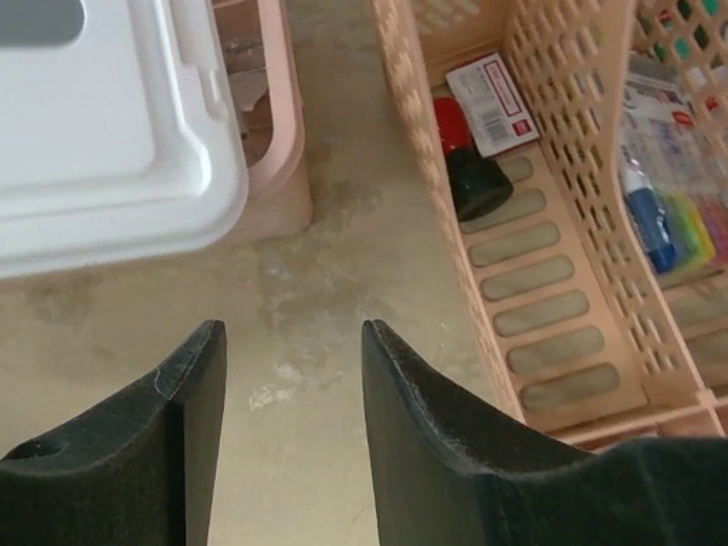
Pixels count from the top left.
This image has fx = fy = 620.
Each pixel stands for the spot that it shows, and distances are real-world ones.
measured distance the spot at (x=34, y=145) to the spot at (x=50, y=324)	24.6 cm
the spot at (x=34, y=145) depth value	24.4 cm
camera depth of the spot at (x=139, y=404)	9.0 cm
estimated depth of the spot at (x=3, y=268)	23.4 cm
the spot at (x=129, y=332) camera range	43.7 cm
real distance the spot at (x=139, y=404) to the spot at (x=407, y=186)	35.6 cm
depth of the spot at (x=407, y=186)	43.2 cm
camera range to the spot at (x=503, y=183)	39.0 cm
